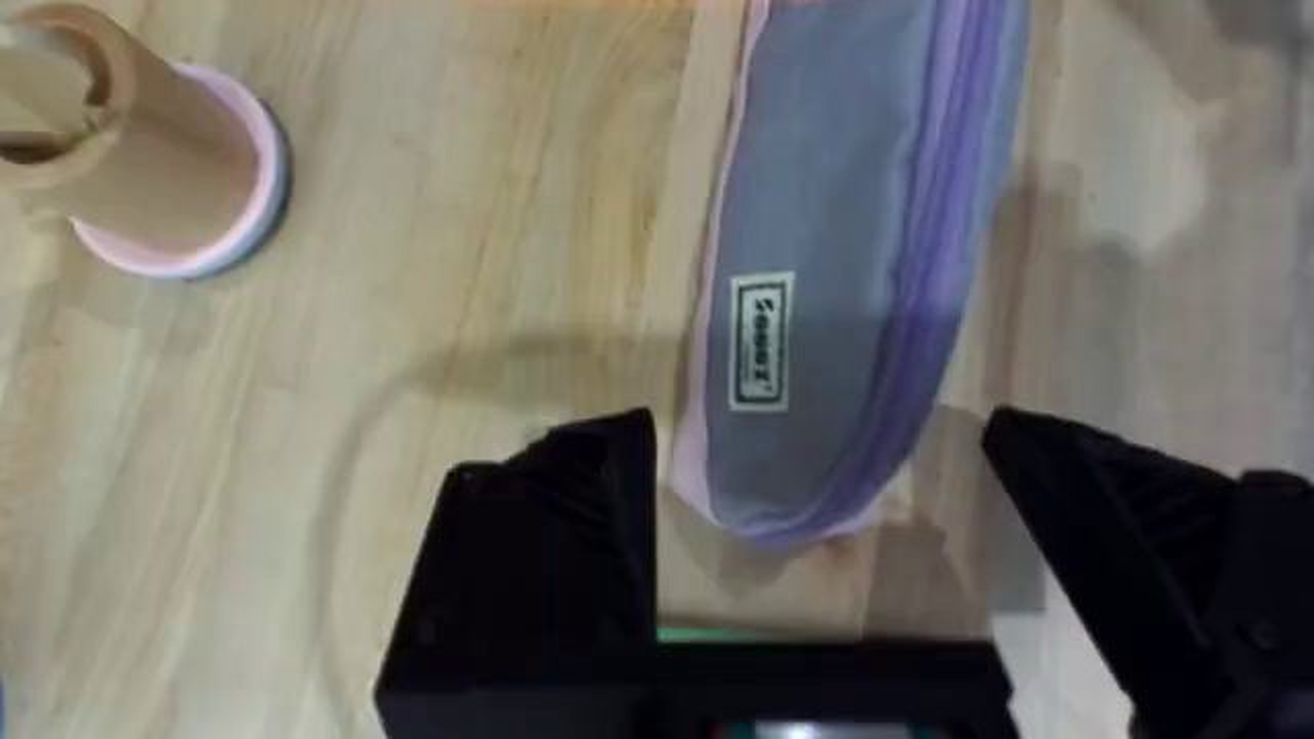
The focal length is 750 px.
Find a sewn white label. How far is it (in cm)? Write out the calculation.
Location: (760, 290)
Edges: (759, 412), (762, 274)
Size in pixels = √((762 − 759)² + (412 − 274)²) = 138 px
Real size ≈ 4.0 cm
Depth = focal length × real size ÷ size in pixels = 750 × 4.0 ÷ 138 = 21.7 cm
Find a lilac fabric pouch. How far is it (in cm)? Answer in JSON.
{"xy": [877, 91], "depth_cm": 19.2}
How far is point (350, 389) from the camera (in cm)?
27.5
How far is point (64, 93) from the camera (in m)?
0.192
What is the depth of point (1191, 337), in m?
0.268
